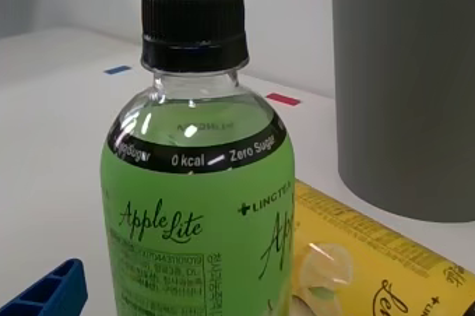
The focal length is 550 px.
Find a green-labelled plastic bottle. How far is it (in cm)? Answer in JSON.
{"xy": [199, 190], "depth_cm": 15.3}
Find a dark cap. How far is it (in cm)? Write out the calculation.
Pixel: (176, 27)
Endpoints: (143, 26), (243, 26)
Size in pixels = 243 - 143 = 100 px
Real size ≈ 2.8 cm
Distance from the camera = focal length · real size / size in pixels = 550 · 2.8 / 100 = 15.4 cm
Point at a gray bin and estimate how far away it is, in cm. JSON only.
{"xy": [449, 55], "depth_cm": 36.3}
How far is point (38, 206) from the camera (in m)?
0.427
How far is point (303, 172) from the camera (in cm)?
49.0
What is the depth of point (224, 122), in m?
0.159
